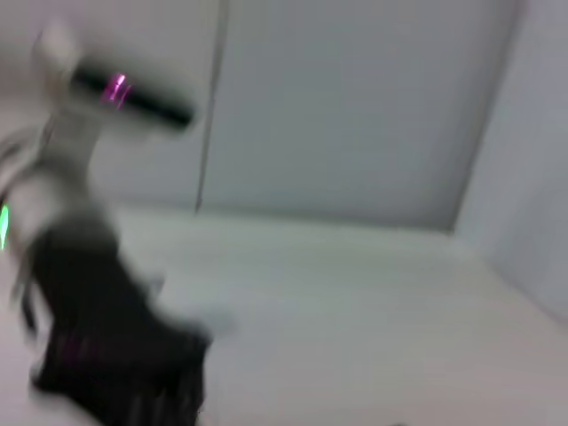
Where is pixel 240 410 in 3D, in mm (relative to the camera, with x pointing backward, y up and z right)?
(-408, -148, -38)

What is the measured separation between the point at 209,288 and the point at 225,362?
0.11 meters

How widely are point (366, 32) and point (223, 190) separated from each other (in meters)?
0.27

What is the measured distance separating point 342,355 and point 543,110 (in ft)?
1.25

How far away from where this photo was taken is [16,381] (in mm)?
394

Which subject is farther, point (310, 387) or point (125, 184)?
point (125, 184)

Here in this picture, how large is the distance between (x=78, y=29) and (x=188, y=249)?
0.26m

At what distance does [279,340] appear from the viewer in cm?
49.0

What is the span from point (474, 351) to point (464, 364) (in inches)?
1.07

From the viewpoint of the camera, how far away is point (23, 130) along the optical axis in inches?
24.39

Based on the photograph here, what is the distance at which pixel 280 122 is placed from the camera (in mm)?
679

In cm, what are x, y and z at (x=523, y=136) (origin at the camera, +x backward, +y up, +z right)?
(-66.6, 9.6, 28.6)

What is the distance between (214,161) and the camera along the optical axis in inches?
26.93

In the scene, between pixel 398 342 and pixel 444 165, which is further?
pixel 444 165

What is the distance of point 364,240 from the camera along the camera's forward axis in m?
0.72

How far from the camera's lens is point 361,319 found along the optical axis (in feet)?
1.79

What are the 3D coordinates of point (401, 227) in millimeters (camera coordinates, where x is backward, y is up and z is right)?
(-795, -20, 165)

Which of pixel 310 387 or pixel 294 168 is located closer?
pixel 310 387

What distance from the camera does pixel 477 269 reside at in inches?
27.64

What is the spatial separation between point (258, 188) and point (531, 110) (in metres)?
0.35

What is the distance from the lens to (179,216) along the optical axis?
0.67m
